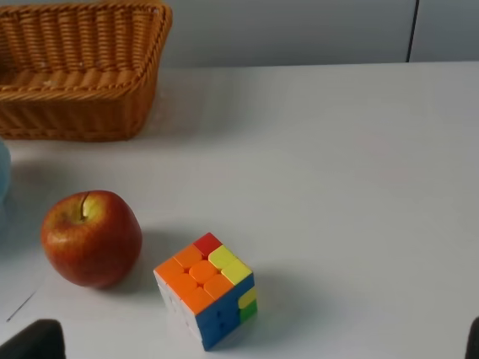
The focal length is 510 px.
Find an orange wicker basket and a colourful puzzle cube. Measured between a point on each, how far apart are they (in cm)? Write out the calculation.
Orange wicker basket: pixel (67, 72), depth ~ 66.9 cm
Colourful puzzle cube: pixel (206, 284), depth ~ 37.1 cm
Gap in the image plane ~ 30.9 cm
Depth gap = 66.9 - 37.1 = 29.8 cm
Total distance = sqrt(gap in the image plane**2 + depth gap**2) = sqrt(30.9**2 + 29.8**2) = 42.9 cm
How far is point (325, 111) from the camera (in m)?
0.58
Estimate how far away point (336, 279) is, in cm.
43.0
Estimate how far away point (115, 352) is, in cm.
40.2
